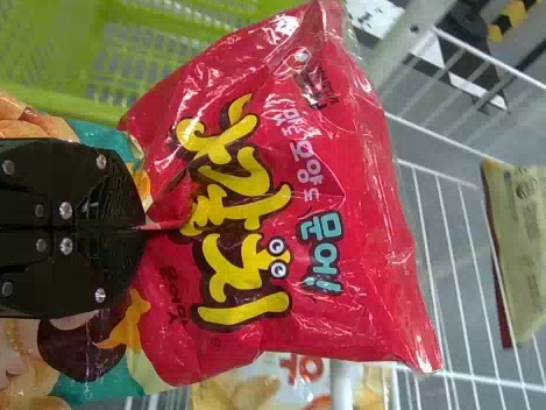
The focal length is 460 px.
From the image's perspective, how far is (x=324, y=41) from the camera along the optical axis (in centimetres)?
18.8

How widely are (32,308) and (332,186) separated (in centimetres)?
10.1

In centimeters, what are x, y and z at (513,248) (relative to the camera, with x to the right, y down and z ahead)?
(18.2, 3.3, 33.5)

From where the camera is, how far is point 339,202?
0.550 feet

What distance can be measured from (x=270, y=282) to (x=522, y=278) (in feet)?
0.779

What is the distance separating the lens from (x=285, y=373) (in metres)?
0.462

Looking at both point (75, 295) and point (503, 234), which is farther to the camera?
point (503, 234)

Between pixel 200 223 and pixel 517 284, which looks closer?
pixel 200 223

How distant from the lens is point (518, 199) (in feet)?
1.108

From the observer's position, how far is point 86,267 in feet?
0.454

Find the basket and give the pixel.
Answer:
(75, 30)

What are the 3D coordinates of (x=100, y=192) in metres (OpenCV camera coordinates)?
(-0.054, -0.004, 0.147)

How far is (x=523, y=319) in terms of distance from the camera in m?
0.315

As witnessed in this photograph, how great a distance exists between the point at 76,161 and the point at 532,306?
0.307 meters

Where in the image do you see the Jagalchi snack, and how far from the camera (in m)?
[284, 182], 0.169 m

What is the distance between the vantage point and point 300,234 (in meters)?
0.170

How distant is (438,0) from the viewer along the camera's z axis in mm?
262

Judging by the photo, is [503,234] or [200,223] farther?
[503,234]
